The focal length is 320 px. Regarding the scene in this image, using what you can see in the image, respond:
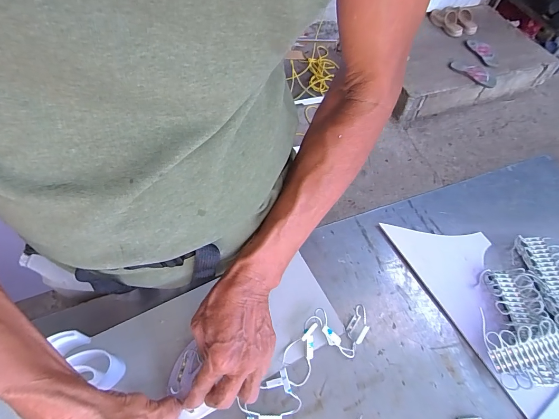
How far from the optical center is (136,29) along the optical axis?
0.17m

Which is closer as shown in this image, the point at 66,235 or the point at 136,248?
the point at 66,235

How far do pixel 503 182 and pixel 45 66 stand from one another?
65.7 centimetres

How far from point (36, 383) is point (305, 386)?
0.27 metres

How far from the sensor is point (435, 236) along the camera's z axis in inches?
19.60

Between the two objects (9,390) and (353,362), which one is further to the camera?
(353,362)

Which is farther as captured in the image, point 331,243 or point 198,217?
point 331,243

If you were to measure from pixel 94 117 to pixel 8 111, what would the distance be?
0.04 m

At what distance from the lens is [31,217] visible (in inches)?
8.95

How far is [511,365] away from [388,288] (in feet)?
0.53

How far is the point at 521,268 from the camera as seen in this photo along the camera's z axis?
0.47 meters

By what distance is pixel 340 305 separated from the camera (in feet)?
1.41

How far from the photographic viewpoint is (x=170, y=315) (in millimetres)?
402

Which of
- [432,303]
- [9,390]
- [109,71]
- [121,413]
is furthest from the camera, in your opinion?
[432,303]

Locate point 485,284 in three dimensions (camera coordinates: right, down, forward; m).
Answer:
(0.289, 0.106, 0.455)

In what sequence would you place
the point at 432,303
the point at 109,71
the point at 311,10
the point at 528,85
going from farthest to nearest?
1. the point at 528,85
2. the point at 432,303
3. the point at 311,10
4. the point at 109,71

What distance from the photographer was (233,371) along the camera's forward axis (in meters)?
0.30

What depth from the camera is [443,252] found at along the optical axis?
483 millimetres

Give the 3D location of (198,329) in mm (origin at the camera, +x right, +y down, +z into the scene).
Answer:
(-84, 125, 328)

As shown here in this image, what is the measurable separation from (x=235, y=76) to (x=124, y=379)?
350mm

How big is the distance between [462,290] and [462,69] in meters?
1.68

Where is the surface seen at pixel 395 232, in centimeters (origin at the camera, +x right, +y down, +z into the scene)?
(17.8, 3.6, 49.2)

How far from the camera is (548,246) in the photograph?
19.09 inches
